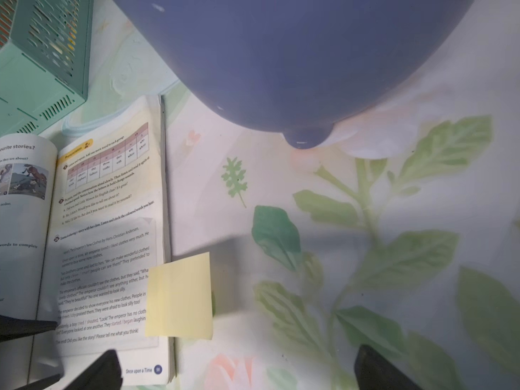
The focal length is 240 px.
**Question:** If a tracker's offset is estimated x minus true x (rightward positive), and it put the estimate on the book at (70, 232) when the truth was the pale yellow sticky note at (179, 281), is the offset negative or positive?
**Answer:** negative

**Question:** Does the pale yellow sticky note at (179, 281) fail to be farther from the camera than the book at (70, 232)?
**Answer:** yes

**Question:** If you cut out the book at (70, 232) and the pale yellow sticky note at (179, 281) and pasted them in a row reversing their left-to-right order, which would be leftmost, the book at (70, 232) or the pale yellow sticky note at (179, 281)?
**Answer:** the pale yellow sticky note

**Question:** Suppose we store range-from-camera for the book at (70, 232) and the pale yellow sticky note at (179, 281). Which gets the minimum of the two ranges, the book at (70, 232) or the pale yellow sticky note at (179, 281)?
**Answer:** the pale yellow sticky note

